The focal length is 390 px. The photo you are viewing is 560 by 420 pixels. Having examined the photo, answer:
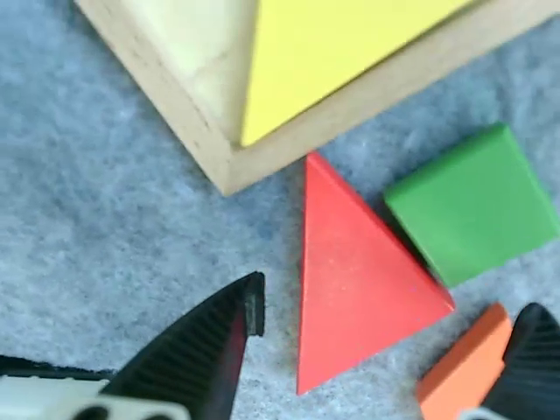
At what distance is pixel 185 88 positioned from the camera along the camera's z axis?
3.91 inches

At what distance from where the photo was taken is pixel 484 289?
0.13m

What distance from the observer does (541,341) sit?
0.297ft

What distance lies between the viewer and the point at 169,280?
13.8 cm

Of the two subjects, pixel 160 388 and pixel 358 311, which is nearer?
pixel 160 388

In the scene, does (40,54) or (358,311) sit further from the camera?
(358,311)

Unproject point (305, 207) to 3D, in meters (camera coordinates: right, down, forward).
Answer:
(0.004, -0.001, 0.110)

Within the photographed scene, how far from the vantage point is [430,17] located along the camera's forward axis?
85 millimetres

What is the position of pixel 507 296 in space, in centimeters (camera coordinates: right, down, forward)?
(7.1, 2.8, 12.9)

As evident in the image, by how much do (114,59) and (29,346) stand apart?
0.402 feet

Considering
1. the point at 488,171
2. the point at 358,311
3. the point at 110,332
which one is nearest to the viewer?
the point at 488,171

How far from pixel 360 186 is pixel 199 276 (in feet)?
0.21

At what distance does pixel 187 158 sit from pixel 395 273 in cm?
7.1

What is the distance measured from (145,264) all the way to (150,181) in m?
0.03

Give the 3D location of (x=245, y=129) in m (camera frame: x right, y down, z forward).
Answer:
(-0.011, -0.021, 0.100)

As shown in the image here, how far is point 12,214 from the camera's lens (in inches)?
5.12

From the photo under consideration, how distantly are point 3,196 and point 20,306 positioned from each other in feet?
0.15

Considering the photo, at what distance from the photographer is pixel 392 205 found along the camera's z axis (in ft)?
0.35

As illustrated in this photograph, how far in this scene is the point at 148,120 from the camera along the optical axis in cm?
11.2

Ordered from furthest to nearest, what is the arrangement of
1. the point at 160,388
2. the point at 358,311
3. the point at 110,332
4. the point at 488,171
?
the point at 110,332 > the point at 358,311 > the point at 488,171 > the point at 160,388

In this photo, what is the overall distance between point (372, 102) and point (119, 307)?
0.12 metres

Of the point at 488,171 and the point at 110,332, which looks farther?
the point at 110,332

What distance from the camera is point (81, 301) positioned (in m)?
0.14
